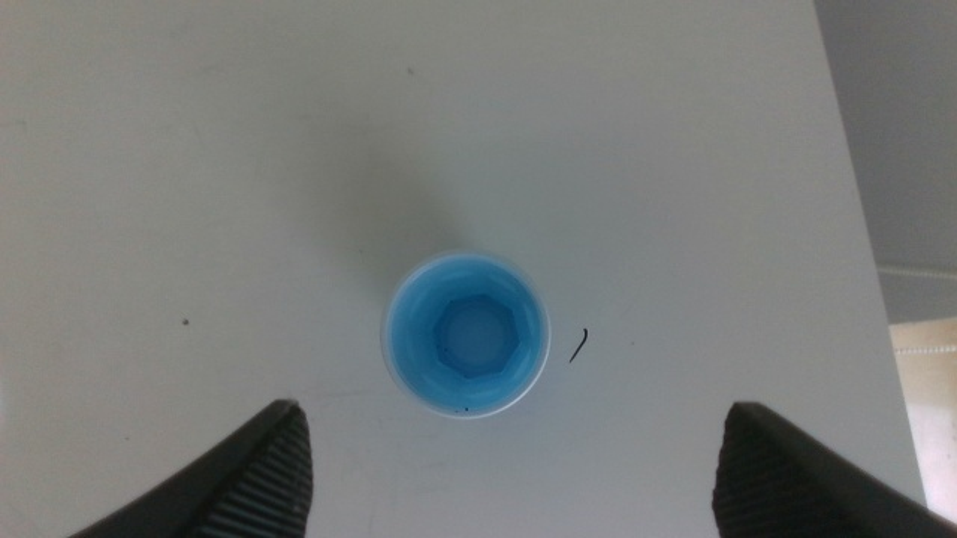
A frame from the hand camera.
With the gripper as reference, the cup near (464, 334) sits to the left.
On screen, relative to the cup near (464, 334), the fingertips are lower.
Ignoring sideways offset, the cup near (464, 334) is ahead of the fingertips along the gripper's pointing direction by 9.2 in.
